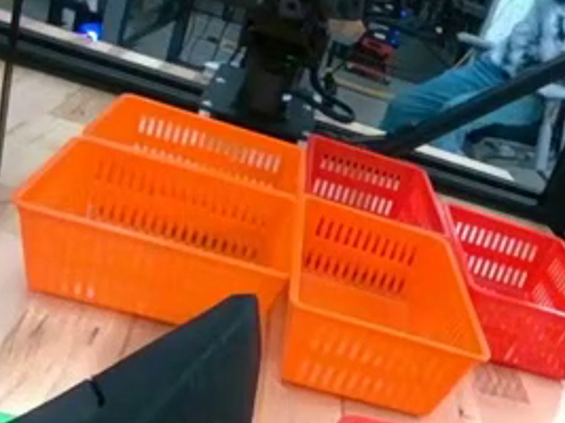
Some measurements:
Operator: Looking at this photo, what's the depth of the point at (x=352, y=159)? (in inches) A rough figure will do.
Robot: 25 inches
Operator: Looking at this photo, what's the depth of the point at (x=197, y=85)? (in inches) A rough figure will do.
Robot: 31 inches
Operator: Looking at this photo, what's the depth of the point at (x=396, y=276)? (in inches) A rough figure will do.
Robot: 20 inches
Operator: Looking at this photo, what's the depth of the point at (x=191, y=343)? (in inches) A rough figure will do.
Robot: 3 inches
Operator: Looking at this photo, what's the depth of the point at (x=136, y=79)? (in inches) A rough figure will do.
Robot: 30 inches
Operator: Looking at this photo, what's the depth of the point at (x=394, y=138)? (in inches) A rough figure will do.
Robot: 31 inches
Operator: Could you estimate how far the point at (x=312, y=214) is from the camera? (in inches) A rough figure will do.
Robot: 19 inches
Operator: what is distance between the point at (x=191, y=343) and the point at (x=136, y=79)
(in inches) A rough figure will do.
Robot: 28 inches
